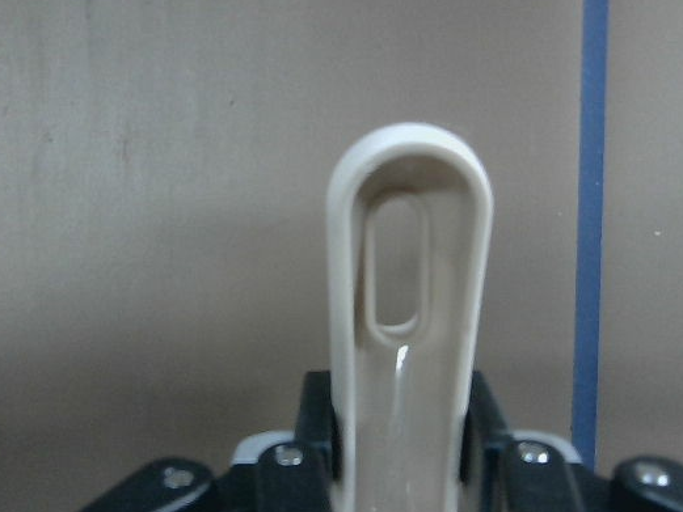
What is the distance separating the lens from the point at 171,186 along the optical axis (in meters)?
0.222

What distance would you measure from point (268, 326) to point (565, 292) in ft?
0.370

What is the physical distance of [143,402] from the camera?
223 mm

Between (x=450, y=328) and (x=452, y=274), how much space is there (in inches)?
0.51

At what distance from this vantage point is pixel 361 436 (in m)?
0.154

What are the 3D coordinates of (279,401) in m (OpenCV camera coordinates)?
(-0.023, 0.054, 0.225)

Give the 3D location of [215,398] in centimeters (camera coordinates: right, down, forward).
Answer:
(-4.7, 5.3, 22.4)

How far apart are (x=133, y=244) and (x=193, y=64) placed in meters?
0.069

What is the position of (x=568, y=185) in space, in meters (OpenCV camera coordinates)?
(0.086, -0.027, 0.228)

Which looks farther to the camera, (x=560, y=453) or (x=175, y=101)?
(x=175, y=101)

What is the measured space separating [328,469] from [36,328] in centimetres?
15.1

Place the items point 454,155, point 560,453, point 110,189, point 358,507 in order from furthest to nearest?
point 110,189 > point 358,507 > point 454,155 > point 560,453

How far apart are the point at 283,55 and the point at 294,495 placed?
0.560 feet

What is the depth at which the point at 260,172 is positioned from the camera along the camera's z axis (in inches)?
8.79

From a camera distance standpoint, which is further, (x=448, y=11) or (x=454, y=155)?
(x=448, y=11)

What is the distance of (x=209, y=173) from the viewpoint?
0.222m

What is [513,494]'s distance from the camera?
94 mm

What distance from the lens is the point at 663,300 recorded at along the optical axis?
0.756ft

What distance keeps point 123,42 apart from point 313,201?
89mm

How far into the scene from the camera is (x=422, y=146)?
123 millimetres

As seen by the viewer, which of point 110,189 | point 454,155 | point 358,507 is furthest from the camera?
point 110,189

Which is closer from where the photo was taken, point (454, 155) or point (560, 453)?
point (560, 453)

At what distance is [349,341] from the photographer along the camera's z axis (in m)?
0.131
